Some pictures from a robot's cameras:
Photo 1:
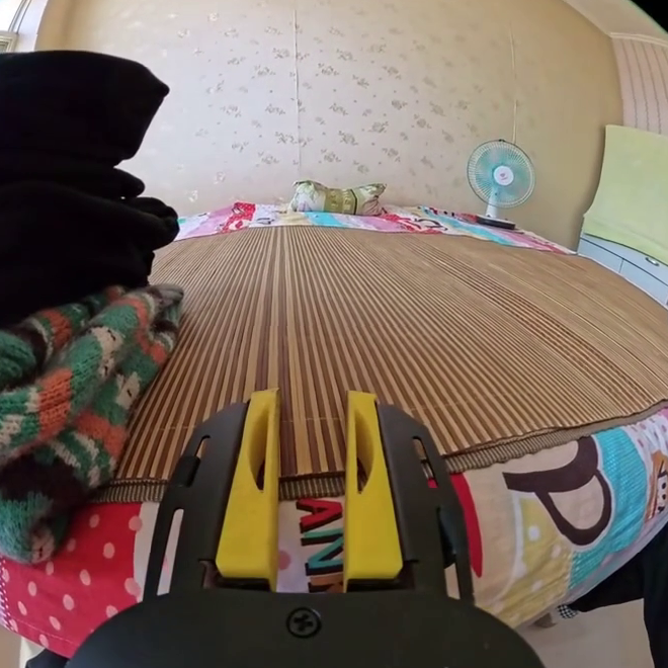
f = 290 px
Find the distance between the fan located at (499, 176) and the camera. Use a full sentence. The fan located at (499, 176) appears at a camera distance of 1.63 m.
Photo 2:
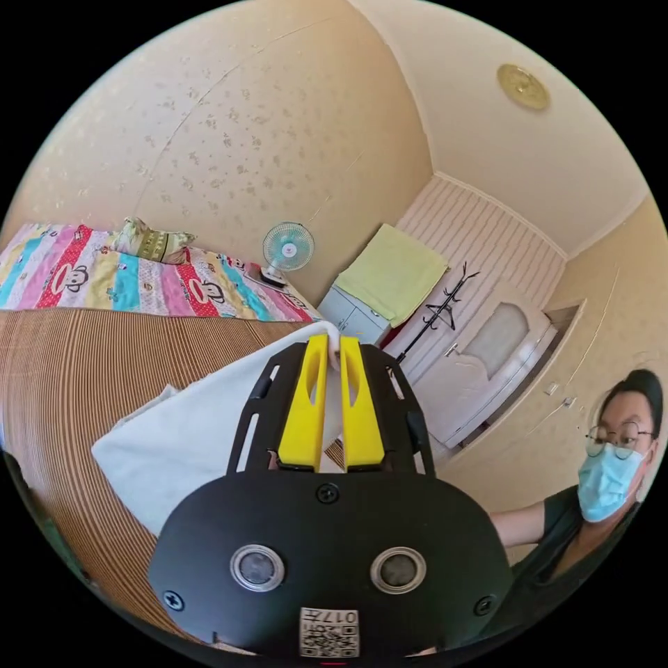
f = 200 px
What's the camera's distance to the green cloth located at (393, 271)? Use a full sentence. The green cloth located at (393, 271) lies at roughly 2.62 m from the camera.
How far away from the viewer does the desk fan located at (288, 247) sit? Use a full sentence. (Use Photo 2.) The image puts the desk fan located at (288, 247) at a depth of 1.61 m.
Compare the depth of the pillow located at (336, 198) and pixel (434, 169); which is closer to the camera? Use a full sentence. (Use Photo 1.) Between pixel (434, 169) and the pillow located at (336, 198), the nearer to the camera turns out to be the pillow located at (336, 198).
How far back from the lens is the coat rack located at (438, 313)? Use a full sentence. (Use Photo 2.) The distance from the camera to the coat rack located at (438, 313) comes out to 2.58 m.
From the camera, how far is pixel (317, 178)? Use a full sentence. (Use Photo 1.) The image puts pixel (317, 178) at a depth of 1.88 m.
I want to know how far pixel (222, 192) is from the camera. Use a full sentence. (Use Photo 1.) The estimated depth of pixel (222, 192) from the camera is 1.82 m.
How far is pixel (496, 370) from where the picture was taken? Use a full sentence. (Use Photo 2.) In camera coordinates, pixel (496, 370) has a depth of 2.31 m.
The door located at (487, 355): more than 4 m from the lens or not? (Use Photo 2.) no
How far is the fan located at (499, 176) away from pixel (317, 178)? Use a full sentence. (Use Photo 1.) The distance separating the fan located at (499, 176) and pixel (317, 178) is roughly 1.21 m.
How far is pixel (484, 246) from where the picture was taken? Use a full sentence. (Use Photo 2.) Pixel (484, 246) sits 2.26 m from the camera.
